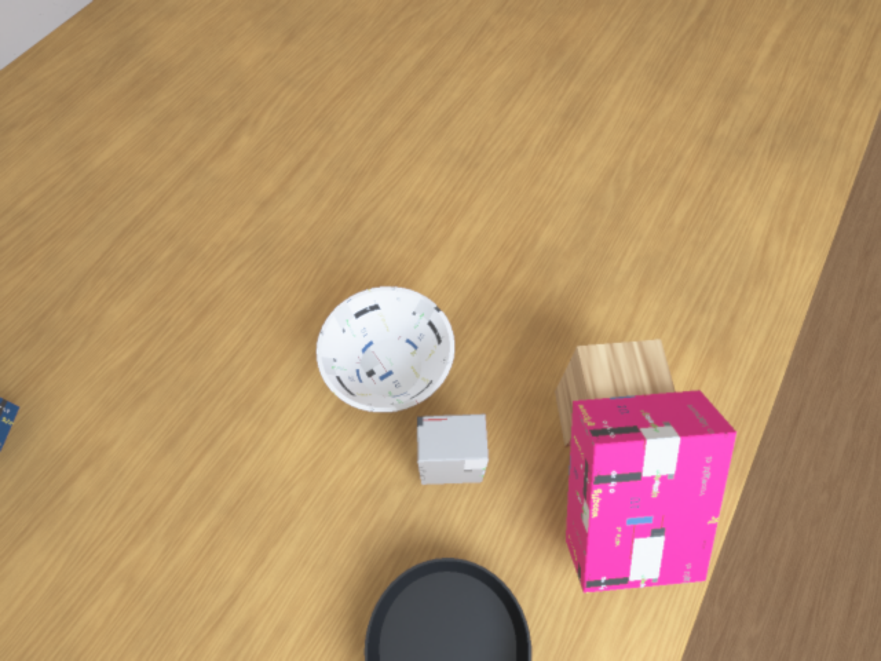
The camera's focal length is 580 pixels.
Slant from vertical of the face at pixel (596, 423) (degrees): 53 degrees
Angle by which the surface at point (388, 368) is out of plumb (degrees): 90 degrees
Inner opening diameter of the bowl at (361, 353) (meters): 0.08 m
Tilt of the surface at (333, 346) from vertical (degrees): 29 degrees
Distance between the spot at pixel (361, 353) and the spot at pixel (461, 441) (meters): 0.11 m
